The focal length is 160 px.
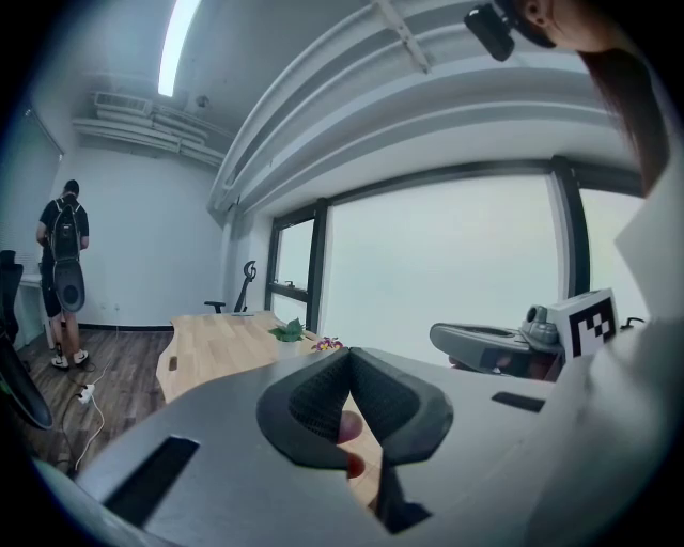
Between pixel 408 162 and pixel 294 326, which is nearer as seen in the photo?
pixel 294 326

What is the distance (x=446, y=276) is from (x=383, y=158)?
749 mm

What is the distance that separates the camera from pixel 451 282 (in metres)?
0.798

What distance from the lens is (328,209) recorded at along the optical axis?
1.377 metres

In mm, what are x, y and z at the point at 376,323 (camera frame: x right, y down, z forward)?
(221, 351, 1068)

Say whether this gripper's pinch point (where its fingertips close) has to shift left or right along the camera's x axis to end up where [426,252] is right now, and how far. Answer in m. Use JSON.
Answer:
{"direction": "right", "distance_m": 0.482}

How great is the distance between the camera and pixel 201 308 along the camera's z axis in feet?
6.828

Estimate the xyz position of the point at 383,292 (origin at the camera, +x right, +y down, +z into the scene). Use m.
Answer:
(0.259, 0.134, 1.056)

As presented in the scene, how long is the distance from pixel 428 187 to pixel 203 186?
3.106 meters

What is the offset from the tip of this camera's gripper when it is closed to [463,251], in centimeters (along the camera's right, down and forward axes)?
(64.3, -16.7, 65.6)

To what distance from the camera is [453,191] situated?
2.611 feet

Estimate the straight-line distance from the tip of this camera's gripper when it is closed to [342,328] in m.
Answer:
1.203

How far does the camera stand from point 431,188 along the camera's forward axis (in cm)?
88.3

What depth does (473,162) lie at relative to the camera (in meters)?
0.656

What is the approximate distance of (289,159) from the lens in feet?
3.697

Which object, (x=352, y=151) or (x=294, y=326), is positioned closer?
(x=294, y=326)

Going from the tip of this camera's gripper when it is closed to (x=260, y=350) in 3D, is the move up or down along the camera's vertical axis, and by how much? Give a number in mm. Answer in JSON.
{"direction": "down", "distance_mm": 307}

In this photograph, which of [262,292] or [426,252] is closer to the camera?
[426,252]

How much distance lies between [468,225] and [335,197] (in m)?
1.025

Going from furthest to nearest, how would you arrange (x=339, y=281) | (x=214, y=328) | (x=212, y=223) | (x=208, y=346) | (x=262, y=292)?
(x=212, y=223)
(x=262, y=292)
(x=339, y=281)
(x=214, y=328)
(x=208, y=346)

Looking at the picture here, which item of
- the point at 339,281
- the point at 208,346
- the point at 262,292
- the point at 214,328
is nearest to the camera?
the point at 208,346

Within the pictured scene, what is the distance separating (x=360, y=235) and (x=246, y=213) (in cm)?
185.6

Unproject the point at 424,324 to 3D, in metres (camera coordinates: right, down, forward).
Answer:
(0.474, 0.308, 0.871)

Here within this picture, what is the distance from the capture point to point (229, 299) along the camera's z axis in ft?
6.810

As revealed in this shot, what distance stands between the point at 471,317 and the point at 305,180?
1.418 metres

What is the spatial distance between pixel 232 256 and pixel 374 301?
2190 mm

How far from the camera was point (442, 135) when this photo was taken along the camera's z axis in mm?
531
